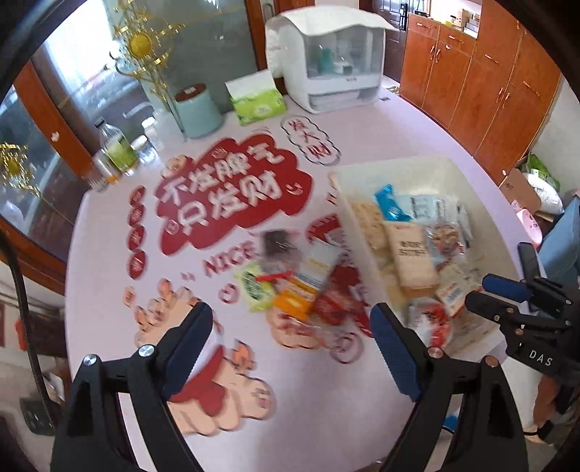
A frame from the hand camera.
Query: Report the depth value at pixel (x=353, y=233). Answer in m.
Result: about 0.282 meters
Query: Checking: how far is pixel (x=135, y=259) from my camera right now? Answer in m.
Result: about 0.376 meters
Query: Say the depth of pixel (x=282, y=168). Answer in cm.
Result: about 43.4 centimeters
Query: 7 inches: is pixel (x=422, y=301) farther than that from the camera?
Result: yes
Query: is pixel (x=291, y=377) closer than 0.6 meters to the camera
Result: yes
